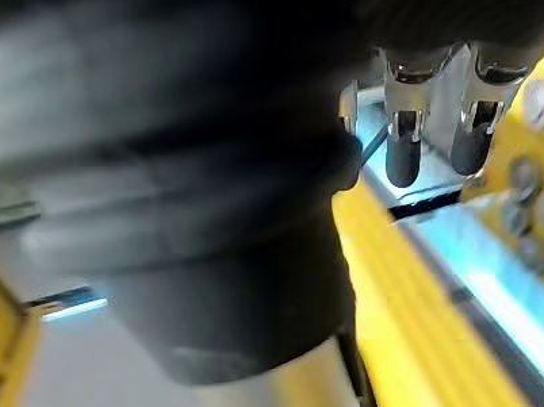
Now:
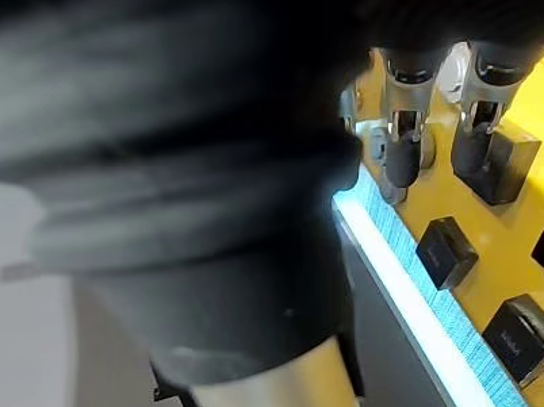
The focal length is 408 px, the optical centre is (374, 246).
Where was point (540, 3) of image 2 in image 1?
on the gripper
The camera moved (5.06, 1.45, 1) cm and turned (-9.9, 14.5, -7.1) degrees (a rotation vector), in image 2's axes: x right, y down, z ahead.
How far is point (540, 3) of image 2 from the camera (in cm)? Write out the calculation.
Match in image 1: it moves with the camera, so can't triangulate
Depth ≈ 7.4 cm
